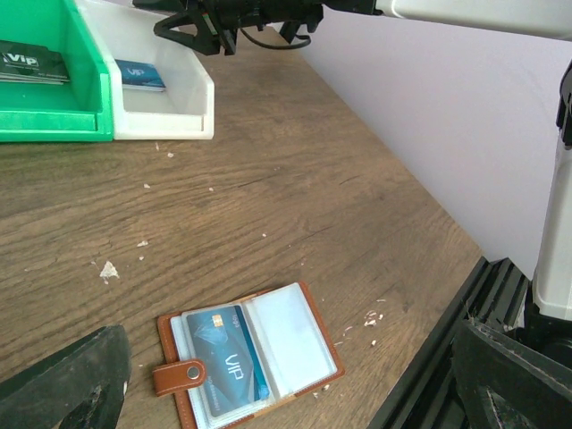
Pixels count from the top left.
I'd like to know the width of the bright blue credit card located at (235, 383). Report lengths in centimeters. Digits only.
4.5
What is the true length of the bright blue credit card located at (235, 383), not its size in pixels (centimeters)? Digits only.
8.4
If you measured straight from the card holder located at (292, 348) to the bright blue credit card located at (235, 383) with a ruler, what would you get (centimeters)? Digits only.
6.3
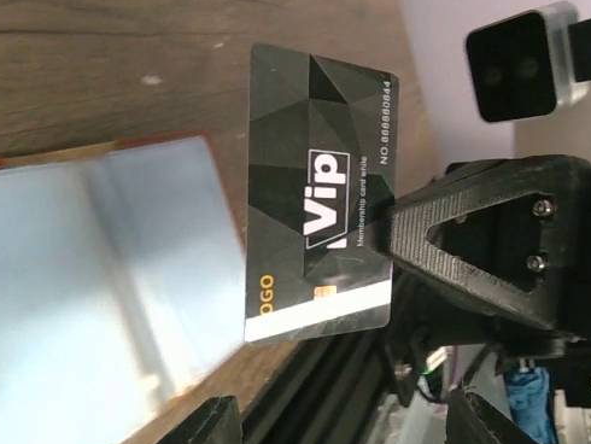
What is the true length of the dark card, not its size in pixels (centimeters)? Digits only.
8.1
